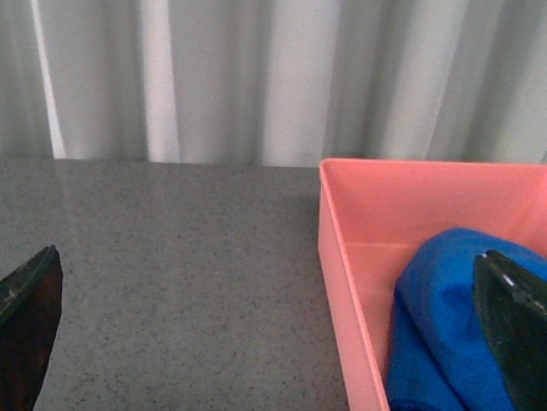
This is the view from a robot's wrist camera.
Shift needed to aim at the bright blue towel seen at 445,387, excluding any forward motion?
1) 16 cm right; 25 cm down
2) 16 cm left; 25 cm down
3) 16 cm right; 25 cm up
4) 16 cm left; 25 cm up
1)
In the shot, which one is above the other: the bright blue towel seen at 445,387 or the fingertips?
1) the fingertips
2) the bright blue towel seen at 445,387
1)
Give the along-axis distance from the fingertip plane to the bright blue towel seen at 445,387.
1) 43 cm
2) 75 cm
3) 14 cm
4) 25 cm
3)
